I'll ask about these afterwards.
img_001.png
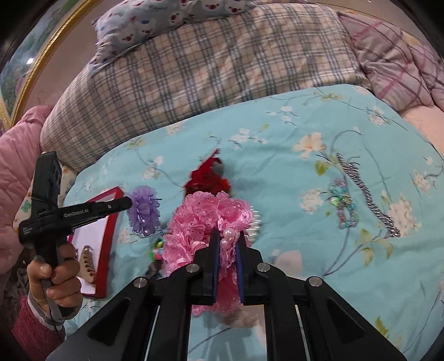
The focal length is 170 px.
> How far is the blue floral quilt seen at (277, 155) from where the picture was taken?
274 mm
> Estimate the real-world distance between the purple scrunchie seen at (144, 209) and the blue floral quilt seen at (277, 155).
231 mm
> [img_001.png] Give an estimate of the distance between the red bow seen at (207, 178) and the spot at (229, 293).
156 mm
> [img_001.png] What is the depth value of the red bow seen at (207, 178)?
230 mm
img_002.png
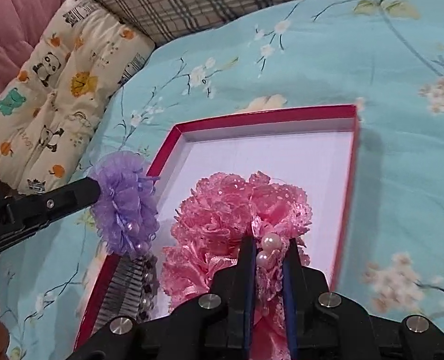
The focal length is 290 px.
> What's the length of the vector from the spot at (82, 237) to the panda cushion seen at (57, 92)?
349 mm
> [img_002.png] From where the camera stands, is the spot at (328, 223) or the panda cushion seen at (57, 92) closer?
the spot at (328, 223)
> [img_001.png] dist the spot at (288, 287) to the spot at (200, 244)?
76 mm
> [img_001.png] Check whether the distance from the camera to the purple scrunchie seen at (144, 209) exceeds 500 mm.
nope
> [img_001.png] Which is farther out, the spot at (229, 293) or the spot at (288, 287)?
the spot at (229, 293)
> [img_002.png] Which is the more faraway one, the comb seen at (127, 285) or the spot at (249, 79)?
the spot at (249, 79)
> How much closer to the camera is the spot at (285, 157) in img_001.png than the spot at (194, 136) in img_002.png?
72 mm
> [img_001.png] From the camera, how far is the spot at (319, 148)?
250 mm
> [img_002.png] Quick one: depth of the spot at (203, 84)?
387 mm
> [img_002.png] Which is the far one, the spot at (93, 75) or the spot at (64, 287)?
the spot at (93, 75)
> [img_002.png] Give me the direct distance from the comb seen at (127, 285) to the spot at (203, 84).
274 mm
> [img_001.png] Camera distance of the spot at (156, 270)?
218 mm
